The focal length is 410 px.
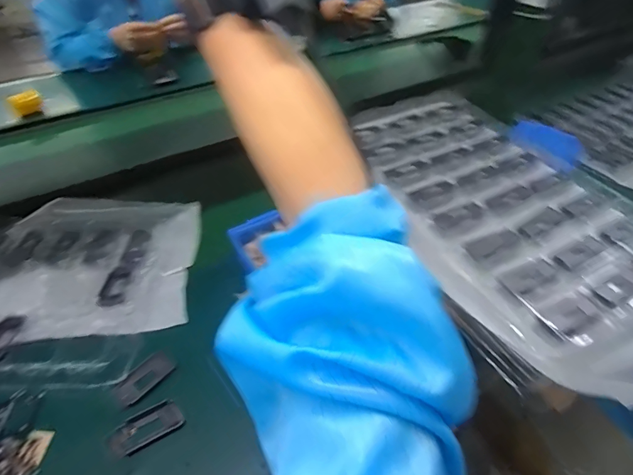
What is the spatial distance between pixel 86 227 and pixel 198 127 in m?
0.43

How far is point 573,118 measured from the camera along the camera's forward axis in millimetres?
1057

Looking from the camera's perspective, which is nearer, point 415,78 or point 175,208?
point 175,208

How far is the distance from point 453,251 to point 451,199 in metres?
0.10

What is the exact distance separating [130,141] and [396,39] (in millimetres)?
961

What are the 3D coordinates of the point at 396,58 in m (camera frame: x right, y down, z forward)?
(0.265, -0.594, 1.374)

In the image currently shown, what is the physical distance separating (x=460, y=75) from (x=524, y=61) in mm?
382

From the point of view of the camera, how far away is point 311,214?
220 mm

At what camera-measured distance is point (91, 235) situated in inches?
27.80

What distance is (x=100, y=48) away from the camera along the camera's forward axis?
3.927 ft

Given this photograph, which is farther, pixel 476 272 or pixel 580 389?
pixel 476 272

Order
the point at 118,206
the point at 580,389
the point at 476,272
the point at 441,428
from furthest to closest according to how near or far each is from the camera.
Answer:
the point at 118,206 > the point at 476,272 > the point at 580,389 > the point at 441,428

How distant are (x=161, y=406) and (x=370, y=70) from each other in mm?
1155

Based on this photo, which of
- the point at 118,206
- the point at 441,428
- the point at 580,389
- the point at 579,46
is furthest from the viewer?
the point at 579,46

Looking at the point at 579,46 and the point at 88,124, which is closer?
the point at 88,124

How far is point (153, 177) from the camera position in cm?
89.5

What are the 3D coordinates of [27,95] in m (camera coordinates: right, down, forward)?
(-0.720, -0.355, 1.035)

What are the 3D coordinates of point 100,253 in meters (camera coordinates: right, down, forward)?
(-0.351, 0.026, 0.674)

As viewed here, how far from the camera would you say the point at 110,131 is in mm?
1016

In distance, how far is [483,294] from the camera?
497 mm

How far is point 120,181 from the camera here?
0.87 m

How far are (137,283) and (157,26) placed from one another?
2.930 ft

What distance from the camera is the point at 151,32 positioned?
1200 mm
